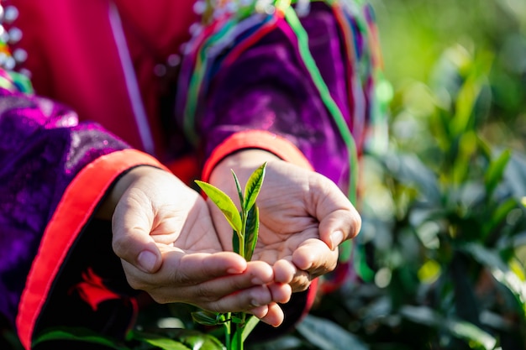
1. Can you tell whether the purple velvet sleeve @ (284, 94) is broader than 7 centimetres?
Yes.
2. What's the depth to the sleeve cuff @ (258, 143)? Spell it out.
Ninety-seven centimetres.
